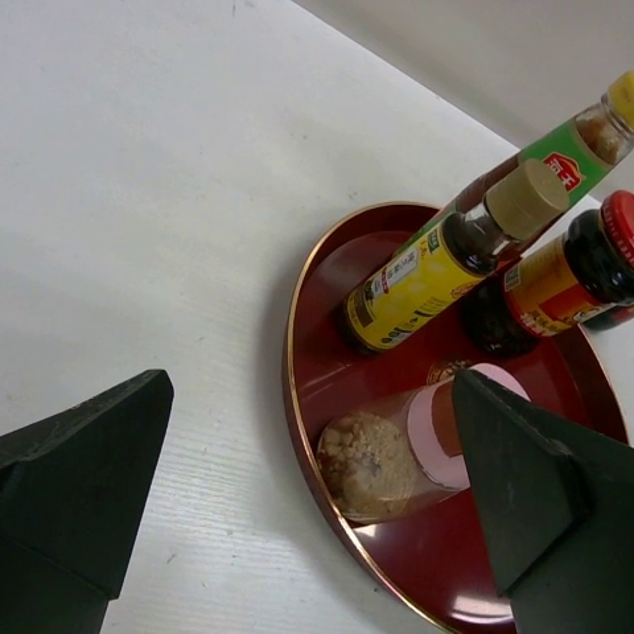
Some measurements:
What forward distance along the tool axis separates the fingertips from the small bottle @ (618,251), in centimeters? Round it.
14 centimeters
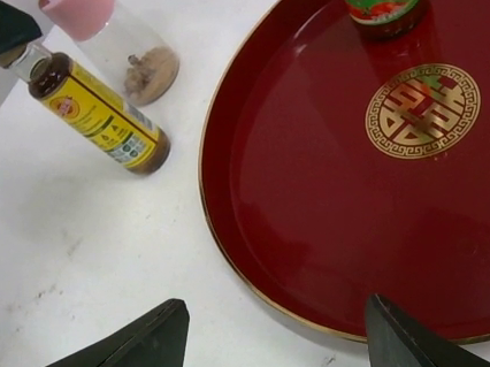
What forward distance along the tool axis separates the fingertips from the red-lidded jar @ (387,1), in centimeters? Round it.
22 centimeters
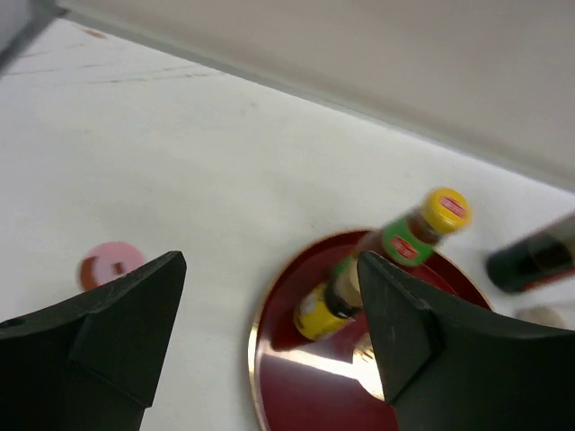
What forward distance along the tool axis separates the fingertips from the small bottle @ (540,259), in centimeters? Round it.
14 centimeters
